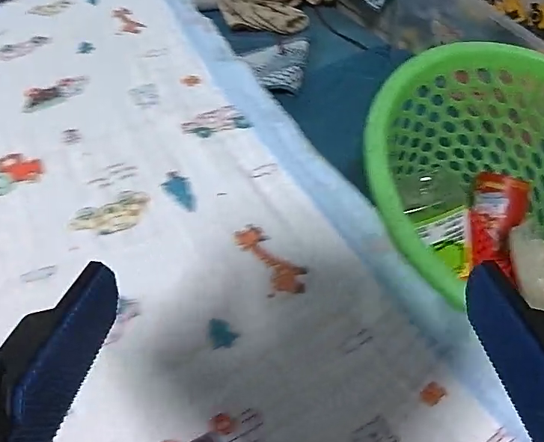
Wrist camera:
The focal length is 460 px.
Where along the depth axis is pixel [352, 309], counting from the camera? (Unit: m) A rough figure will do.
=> Around 0.25 metres.
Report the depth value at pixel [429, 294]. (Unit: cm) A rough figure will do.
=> Maybe 26 centimetres.
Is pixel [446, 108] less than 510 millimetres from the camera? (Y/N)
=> Y.
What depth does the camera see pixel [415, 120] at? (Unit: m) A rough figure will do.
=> That's 0.38 metres.
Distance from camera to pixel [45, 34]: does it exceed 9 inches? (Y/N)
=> Y.
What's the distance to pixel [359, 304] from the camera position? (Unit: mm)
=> Pixel [359, 304] sits about 254 millimetres away.
